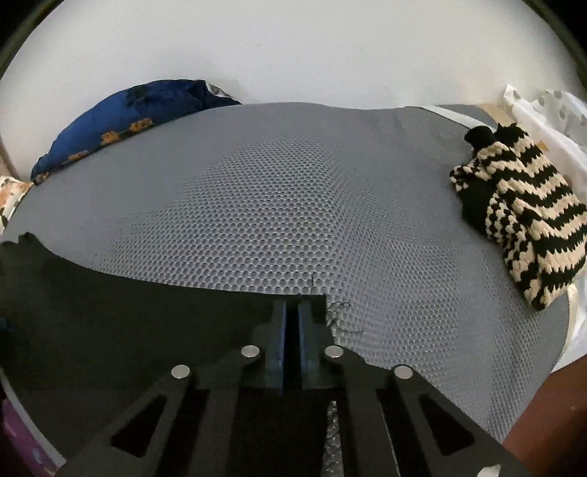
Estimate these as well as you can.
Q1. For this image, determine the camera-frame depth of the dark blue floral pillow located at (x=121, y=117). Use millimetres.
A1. About 322 millimetres

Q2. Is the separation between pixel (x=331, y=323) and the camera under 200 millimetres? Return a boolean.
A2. True

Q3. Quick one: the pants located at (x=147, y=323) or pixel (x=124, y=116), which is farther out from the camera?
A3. Pixel (x=124, y=116)

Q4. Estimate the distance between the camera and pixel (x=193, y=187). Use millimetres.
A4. About 216 millimetres

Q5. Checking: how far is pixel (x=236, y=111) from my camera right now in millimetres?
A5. About 346 millimetres

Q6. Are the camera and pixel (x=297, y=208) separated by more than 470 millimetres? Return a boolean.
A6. False

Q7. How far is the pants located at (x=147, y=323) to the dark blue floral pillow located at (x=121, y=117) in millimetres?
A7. About 483 millimetres

